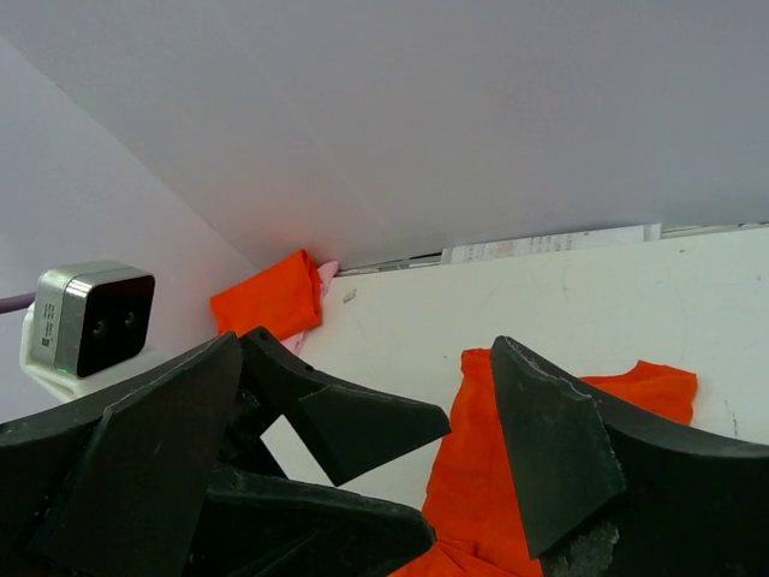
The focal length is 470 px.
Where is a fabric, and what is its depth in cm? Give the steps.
Pixel: (279, 299)
Edges: (219, 332), (320, 282)
Size in the image = √((320 - 219)² + (332 - 282)²) = 113 px
True size ≈ 22.2 cm
Distance from the camera = focal length · true size / size in the image = 470 · 22.2 / 113 = 92.3 cm
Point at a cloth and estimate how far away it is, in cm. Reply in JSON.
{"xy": [471, 505], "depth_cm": 46.8}
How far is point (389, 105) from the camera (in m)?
0.592
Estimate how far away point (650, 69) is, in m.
0.451
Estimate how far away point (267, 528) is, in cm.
15.6
